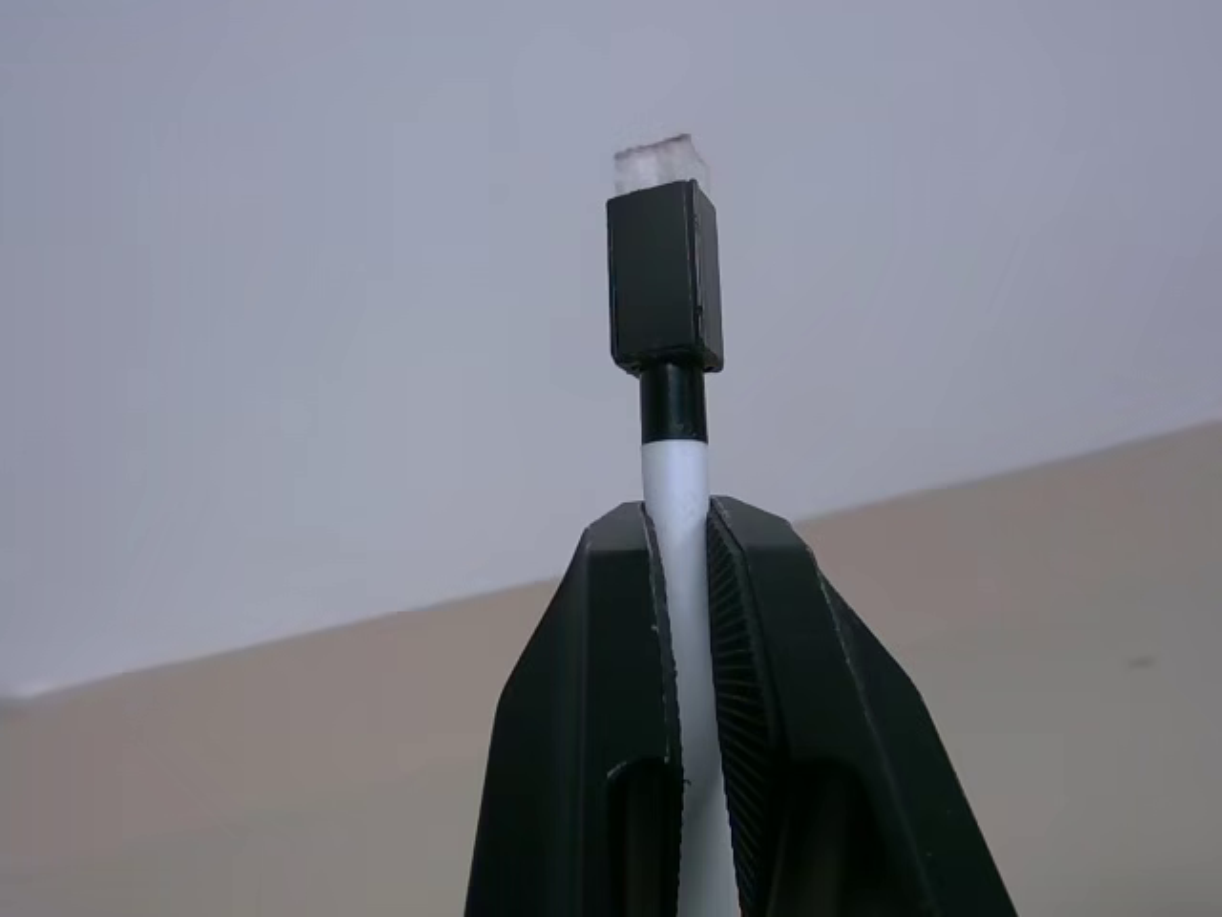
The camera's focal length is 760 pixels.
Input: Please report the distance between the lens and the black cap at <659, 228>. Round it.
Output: Looks like 4 inches.
